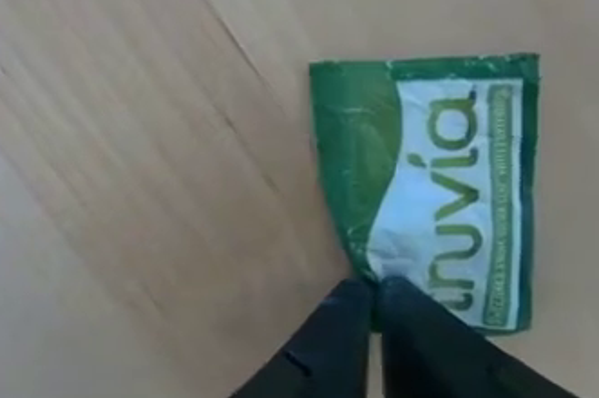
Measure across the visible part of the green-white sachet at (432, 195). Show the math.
Actual span ~ 3.4 cm
Endpoints: (327, 200), (530, 192)
Span in pixels = sqrt((530 - 327)**2 + (200 - 192)**2) = 203 px
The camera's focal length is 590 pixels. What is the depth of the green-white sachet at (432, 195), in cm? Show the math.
Depth = focal length * actual span / span in pixels = 590 * 3.4 / 203 = 9.9 cm
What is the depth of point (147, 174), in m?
0.098
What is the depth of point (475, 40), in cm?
9.7
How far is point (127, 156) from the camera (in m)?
0.097
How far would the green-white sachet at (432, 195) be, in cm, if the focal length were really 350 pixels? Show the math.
Depth = focal length * actual span / span in pixels = 350 * 3.4 / 203 = 5.9 cm
